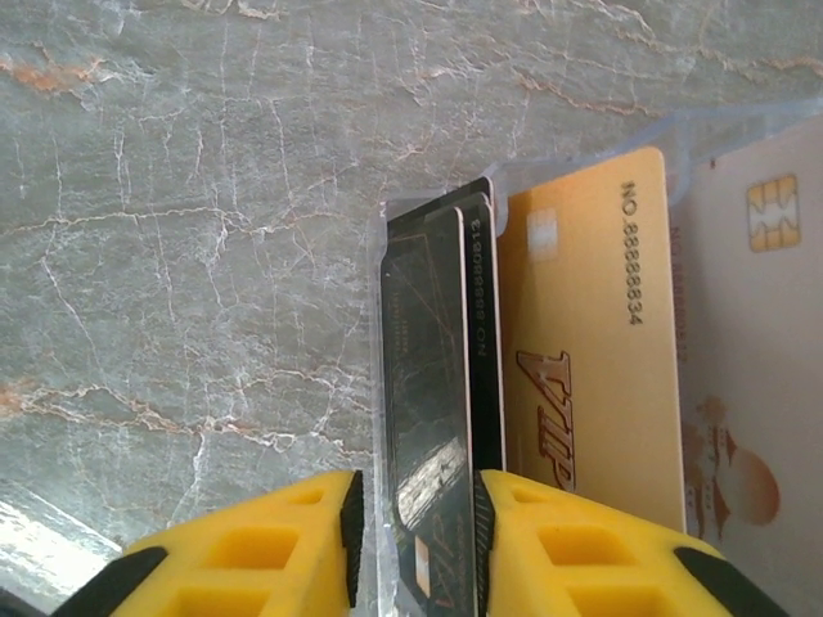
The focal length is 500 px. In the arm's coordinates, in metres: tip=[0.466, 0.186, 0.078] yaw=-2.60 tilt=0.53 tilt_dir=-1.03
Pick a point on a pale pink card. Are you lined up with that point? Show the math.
Pale pink card: pixel (752, 373)
Spot straight below the gripper: (418, 472)
Error right in the image ≈ 0.054 m
Error up in the image ≈ 0.022 m
Image right, in the arm's axes = (cos(yaw), sin(yaw)) = (cos(-2.60), sin(-2.60)) = (-0.857, -0.516)
Image up, in the arm's axes = (-sin(yaw), cos(yaw)) = (0.516, -0.857)
Move = error right × image right + error up × image up = 0.054 × (-0.857, -0.516) + 0.022 × (0.516, -0.857) = (-0.035, -0.047) m
Target = tip + move = (0.466, 0.186) + (-0.035, -0.047) = (0.431, 0.139) m
Length of the move = √((-0.035)² + (-0.047)²) = 0.059 m
Lined up (within 0.02 m)? 0.059 ≥ 0.02, so no
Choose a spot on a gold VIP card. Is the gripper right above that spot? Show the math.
Gold VIP card: pixel (585, 347)
Spot straight below the gripper: (418, 472)
Error right in the image ≈ 0.031 m
Error up in the image ≈ 0.027 m
Image right, in the arm's axes = (cos(yaw), sin(yaw)) = (cos(-2.60), sin(-2.60)) = (-0.857, -0.516)
Image up, in the arm's axes = (-sin(yaw), cos(yaw)) = (0.516, -0.857)
Move = error right × image right + error up × image up = 0.031 × (-0.857, -0.516) + 0.027 × (0.516, -0.857) = (-0.013, -0.039) m
Target = tip + move = (0.466, 0.186) + (-0.013, -0.039) = (0.453, 0.147) m
Length of the move = √((-0.013)² + (-0.039)²) = 0.041 m
Lined up (within 0.02 m)? 0.041 ≥ 0.02, so no
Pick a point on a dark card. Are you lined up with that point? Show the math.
Dark card: pixel (431, 373)
Spot straight below the gripper: (418, 472)
Error right in the image ≈ 0.002 m
Error up in the image ≈ 0.021 m
Image right, in the arm's axes = (cos(yaw), sin(yaw)) = (cos(-2.60), sin(-2.60)) = (-0.857, -0.516)
Image up, in the arm's axes = (-sin(yaw), cos(yaw)) = (0.516, -0.857)
Move = error right × image right + error up × image up = 0.002 × (-0.857, -0.516) + 0.021 × (0.516, -0.857) = (0.009, -0.019) m
Target = tip + move = (0.466, 0.186) + (0.009, -0.019) = (0.475, 0.167) m
Length of the move = √(0.009² + (-0.019)²) = 0.021 m
Lined up (within 0.02 m)? 0.021 ≥ 0.02, so no
